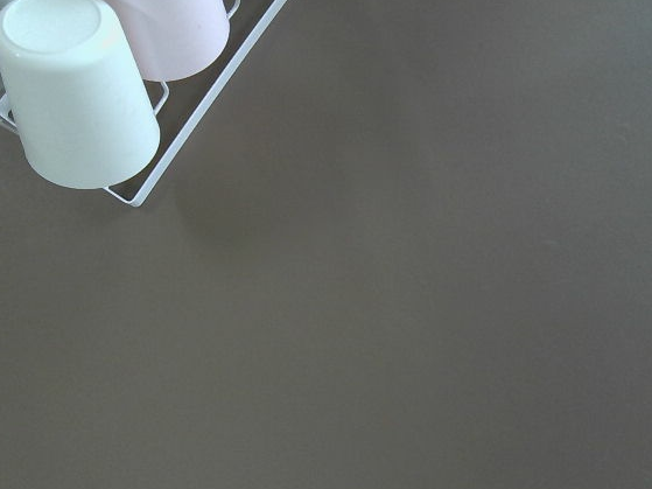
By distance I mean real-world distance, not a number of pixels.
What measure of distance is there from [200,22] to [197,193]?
13.7 cm

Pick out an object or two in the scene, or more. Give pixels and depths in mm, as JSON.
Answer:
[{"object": "cup rack", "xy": [207, 100], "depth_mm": 406}]

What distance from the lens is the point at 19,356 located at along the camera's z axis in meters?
0.39

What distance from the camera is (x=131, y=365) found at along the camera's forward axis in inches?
15.27

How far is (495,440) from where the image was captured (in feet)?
1.24

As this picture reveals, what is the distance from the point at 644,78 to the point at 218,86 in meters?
0.32

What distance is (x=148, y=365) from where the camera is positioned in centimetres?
38.8

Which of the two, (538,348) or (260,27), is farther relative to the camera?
(260,27)

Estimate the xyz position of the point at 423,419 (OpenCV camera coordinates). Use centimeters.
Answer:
(6.8, 12.1, 37.9)

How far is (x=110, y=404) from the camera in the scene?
1.263 feet

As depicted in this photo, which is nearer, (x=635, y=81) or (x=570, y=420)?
(x=570, y=420)

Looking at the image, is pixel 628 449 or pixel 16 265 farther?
pixel 16 265

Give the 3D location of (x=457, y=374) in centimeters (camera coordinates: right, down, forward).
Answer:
(9.2, 9.0, 38.2)

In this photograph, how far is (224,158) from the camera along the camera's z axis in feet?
1.33

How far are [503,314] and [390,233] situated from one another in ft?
0.32

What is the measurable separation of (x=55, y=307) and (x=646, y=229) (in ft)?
1.41

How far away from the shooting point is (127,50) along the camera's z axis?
0.27 m

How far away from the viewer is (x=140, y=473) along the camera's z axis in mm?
379
